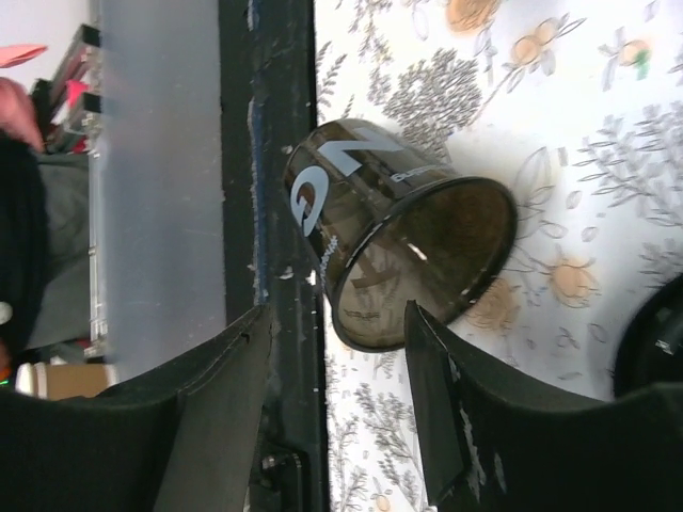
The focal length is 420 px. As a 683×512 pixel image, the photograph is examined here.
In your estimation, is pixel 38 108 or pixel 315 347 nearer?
pixel 315 347

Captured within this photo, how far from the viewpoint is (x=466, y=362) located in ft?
0.307

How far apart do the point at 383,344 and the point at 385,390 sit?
63mm

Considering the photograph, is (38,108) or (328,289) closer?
(328,289)

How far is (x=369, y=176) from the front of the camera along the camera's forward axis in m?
0.157

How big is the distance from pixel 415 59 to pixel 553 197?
10.9cm

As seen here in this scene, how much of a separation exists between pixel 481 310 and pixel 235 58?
0.993 ft

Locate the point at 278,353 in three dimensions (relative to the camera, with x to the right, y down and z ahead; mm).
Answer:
(-49, 71, 322)

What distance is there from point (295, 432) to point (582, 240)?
233 millimetres

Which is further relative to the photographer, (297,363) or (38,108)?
(38,108)

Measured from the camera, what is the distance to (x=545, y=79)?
18.0cm

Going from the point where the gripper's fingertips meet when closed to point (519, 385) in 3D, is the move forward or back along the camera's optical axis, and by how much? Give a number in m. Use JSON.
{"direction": "back", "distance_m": 0.069}

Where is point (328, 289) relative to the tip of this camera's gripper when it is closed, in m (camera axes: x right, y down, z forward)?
(-0.004, -0.008, 0.009)

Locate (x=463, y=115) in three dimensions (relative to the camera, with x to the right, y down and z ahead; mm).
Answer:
(60, -72, 207)

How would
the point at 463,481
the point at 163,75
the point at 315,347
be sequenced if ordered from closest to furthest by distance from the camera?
the point at 463,481, the point at 315,347, the point at 163,75

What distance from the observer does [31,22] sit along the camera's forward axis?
79.5 centimetres

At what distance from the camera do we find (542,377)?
18.1 centimetres

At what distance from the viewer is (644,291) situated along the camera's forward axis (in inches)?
6.10

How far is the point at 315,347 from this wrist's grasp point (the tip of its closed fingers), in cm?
14.9

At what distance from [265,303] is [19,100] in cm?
81.2

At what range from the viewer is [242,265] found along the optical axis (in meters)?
0.353

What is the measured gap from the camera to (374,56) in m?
0.249

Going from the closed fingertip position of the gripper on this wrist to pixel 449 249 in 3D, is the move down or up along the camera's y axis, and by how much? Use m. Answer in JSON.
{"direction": "up", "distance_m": 0.025}

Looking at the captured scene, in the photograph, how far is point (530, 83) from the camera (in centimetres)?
18.4

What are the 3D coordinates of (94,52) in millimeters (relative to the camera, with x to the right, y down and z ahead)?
(-403, -339, 675)

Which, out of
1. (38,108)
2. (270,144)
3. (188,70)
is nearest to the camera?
(270,144)

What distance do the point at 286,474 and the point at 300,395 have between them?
0.062 metres
